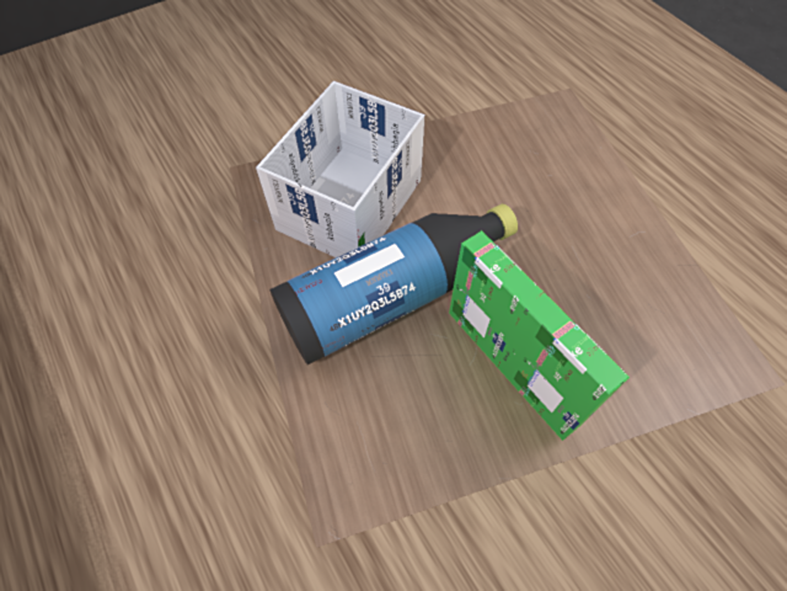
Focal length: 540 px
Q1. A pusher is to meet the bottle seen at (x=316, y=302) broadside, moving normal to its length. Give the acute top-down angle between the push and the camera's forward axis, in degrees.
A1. 30 deg

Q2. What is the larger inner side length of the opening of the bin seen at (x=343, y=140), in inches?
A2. 5 in

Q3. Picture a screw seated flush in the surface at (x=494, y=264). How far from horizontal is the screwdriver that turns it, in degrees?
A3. 89 deg

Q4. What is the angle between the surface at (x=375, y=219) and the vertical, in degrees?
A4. 0 deg

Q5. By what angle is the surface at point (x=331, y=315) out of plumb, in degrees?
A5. 50 deg

